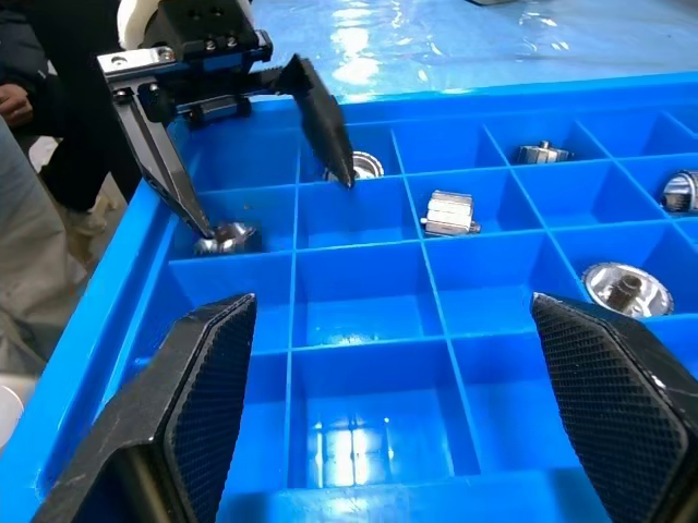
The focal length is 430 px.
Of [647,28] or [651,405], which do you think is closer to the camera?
[651,405]

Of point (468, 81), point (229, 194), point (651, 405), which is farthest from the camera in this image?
point (468, 81)

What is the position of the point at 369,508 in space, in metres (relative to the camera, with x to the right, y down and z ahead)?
(0.006, 0.052, 0.090)

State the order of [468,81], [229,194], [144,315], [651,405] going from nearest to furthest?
[651,405]
[144,315]
[229,194]
[468,81]

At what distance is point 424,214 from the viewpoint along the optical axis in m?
0.233

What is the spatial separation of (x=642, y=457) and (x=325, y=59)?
0.532 metres

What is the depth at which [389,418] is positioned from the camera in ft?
0.554

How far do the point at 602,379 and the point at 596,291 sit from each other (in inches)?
4.50

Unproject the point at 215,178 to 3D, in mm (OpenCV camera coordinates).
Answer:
(-74, -49, 253)

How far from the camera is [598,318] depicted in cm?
7.9

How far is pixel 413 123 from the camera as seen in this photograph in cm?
25.0

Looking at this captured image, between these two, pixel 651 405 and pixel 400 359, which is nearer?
pixel 651 405

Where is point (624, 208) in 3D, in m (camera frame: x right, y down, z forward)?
(0.140, -0.026, 0.210)

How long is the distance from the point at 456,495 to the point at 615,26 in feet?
2.067

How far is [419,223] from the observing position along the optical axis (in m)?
0.226

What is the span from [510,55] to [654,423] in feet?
1.685

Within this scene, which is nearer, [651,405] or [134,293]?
[651,405]

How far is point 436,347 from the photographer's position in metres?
0.152

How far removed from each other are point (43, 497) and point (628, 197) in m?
0.249

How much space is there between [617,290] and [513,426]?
0.224 feet

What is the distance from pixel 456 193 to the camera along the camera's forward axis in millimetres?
224

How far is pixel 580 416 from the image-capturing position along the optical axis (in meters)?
0.082

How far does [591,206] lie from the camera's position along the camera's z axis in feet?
0.759
